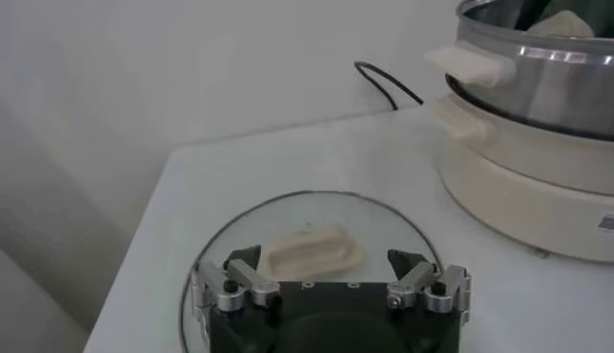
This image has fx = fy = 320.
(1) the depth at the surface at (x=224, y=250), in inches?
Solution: 15.3 in
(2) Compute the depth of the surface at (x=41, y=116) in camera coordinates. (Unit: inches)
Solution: 21.7 in
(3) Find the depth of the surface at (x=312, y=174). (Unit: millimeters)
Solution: 489 mm
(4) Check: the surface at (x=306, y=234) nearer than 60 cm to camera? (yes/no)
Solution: yes
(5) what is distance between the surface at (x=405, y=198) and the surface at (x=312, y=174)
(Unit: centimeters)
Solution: 14.4 cm
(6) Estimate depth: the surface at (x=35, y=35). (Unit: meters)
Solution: 0.482 m
